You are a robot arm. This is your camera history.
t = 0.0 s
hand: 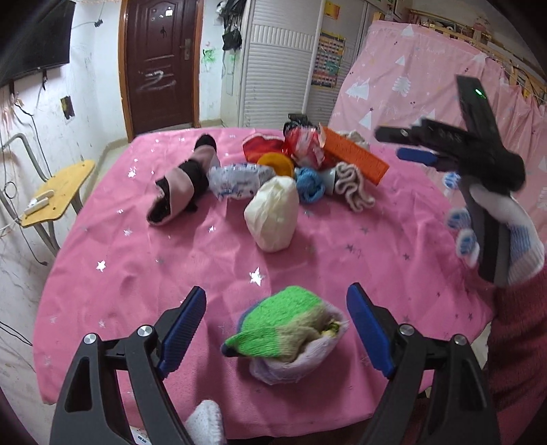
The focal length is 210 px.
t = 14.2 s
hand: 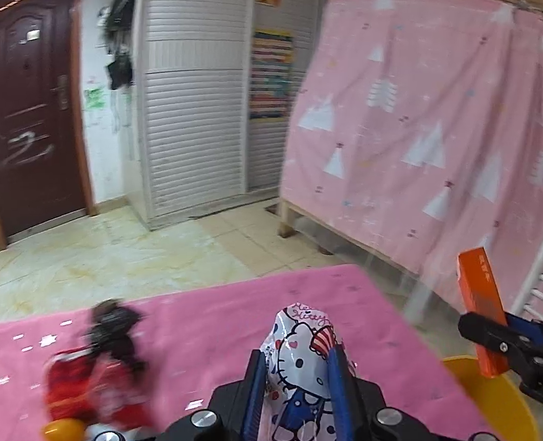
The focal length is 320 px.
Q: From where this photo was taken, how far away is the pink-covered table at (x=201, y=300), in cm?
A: 34.4
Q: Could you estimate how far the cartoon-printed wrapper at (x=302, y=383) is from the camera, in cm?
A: 10.0
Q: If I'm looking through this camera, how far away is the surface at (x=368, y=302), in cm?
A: 34.8
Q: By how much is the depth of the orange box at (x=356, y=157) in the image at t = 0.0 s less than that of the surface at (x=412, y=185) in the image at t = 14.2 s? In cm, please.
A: 105.8
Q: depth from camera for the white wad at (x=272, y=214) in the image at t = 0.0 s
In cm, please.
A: 14.7
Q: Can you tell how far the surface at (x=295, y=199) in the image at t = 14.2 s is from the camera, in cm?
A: 178.5
